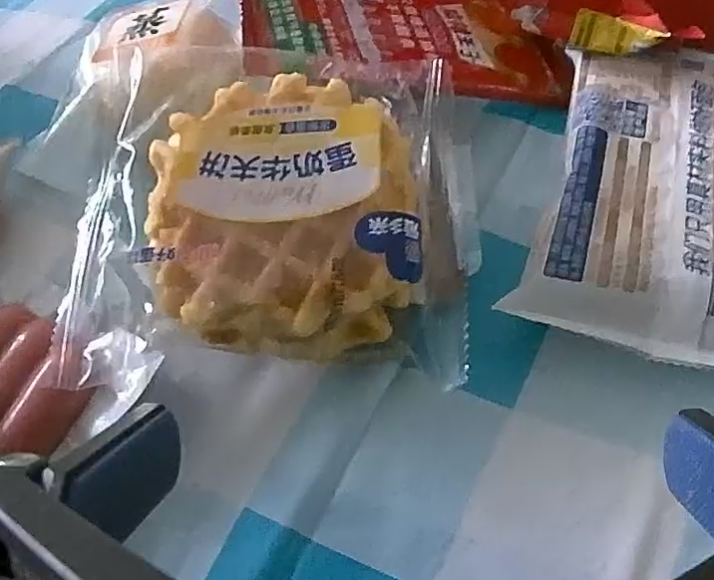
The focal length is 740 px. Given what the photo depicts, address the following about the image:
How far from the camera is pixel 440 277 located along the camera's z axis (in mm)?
203

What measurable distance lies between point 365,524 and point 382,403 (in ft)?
0.119

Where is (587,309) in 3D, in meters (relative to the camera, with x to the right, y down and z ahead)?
(0.064, 0.006, 0.203)

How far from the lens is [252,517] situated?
19.4 cm

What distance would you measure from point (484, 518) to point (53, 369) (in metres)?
0.130

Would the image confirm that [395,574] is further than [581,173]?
No

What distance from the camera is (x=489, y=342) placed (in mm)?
219

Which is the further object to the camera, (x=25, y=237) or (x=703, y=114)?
(x=25, y=237)

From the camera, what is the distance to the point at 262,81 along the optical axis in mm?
220

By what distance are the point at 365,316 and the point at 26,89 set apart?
0.740ft

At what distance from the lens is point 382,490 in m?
0.195

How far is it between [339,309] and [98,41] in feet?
0.504

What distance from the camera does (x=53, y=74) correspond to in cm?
32.8

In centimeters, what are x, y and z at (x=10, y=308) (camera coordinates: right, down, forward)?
(-11.5, 0.7, 22.9)

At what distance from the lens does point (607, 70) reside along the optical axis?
0.840 ft

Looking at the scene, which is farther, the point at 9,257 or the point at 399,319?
the point at 9,257

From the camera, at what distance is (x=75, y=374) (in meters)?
0.206

